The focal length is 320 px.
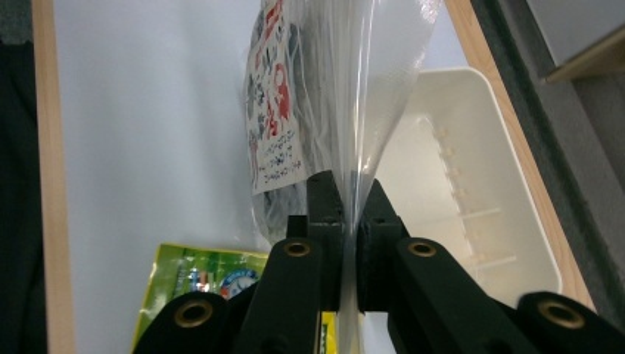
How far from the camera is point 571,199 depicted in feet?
3.86

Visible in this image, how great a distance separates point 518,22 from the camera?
1.35m

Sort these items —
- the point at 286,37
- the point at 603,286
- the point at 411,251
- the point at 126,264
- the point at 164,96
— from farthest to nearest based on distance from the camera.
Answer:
the point at 603,286 → the point at 164,96 → the point at 126,264 → the point at 286,37 → the point at 411,251

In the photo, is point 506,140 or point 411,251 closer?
point 411,251

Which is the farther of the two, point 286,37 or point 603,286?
point 603,286

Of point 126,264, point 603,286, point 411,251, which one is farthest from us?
point 603,286

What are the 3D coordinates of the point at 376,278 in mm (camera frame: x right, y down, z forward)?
(16, 25, 79)

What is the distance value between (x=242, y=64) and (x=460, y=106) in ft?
0.82

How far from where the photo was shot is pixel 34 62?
0.35 meters

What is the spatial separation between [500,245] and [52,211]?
1.416 ft

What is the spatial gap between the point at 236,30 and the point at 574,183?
136.8 cm

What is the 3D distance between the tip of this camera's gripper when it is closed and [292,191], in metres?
0.06

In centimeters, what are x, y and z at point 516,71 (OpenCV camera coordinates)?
(83.7, -43.0, 130.1)

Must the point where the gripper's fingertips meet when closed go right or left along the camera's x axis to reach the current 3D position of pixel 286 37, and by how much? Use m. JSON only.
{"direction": "left", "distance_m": 0.021}

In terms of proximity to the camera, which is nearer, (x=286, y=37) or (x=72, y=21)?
(x=286, y=37)

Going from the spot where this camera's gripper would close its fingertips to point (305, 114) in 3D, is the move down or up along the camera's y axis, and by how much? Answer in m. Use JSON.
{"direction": "up", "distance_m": 0.034}

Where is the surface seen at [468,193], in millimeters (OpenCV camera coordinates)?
(177, 20, 362)

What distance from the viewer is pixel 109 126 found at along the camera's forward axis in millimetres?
321

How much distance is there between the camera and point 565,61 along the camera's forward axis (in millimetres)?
1231

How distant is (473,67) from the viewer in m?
0.47

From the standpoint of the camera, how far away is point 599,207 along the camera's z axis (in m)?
1.19

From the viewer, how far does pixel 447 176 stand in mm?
381

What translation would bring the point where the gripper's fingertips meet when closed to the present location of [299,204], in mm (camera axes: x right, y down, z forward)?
(-15, 7, 50)

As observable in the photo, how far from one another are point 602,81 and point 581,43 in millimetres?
361

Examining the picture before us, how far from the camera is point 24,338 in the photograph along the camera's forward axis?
0.28 meters

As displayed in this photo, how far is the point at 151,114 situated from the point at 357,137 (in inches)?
12.14

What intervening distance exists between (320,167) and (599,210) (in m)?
1.51
